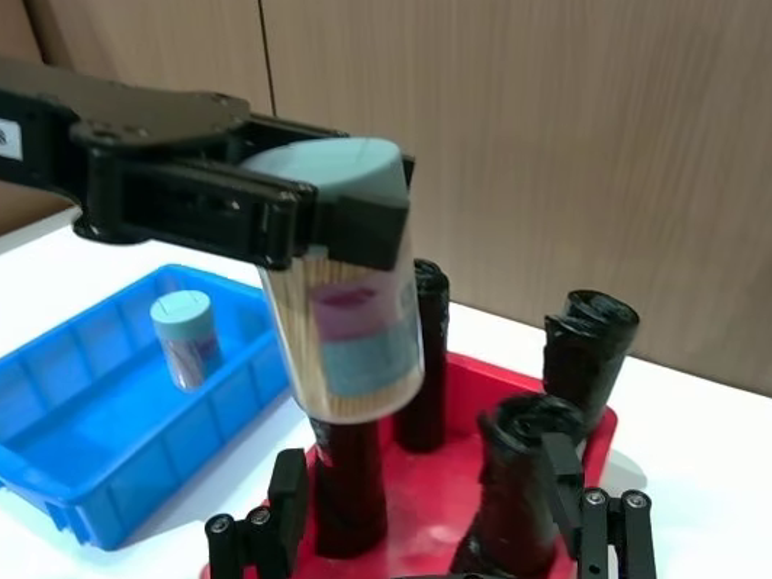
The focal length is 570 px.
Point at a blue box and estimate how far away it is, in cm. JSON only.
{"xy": [76, 423], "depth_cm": 49.2}
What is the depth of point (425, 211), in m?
0.620
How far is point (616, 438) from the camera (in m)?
0.483
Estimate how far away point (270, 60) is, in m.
0.628
